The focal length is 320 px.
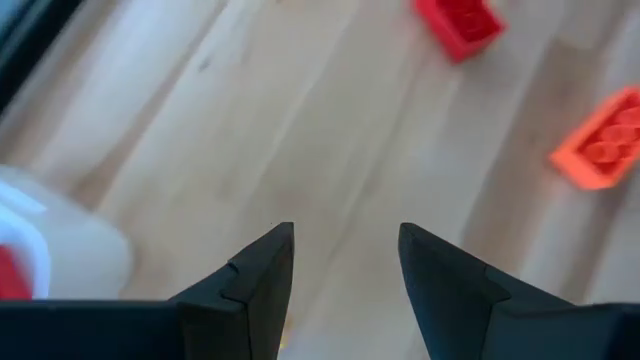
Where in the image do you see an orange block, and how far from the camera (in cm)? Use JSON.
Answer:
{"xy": [602, 142], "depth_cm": 20.0}

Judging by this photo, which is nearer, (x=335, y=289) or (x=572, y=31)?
(x=335, y=289)

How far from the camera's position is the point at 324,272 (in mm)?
208

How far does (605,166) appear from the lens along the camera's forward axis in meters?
0.198

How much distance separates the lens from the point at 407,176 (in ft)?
0.711

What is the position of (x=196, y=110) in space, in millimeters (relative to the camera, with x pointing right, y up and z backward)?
(-88, 51, -226)

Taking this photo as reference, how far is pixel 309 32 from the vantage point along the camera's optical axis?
9.21 inches

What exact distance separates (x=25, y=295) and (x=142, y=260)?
0.070 metres

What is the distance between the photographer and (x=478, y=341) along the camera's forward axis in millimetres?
65

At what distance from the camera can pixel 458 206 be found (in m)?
0.213

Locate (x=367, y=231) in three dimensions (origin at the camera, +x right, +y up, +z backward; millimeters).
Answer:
(29, -32, -211)

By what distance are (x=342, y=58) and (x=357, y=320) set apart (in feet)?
0.582

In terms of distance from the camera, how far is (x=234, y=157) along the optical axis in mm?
220

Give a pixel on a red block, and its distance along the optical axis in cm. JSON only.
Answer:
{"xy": [460, 23], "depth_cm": 21.4}

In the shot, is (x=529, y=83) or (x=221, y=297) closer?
(x=221, y=297)

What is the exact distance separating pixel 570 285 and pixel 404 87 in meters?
0.168

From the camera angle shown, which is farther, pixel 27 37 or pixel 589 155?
pixel 27 37

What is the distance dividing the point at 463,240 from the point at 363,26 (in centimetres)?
16.5

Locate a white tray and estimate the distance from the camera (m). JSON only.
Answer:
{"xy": [50, 251], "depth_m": 0.211}

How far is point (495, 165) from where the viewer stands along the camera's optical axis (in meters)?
0.217
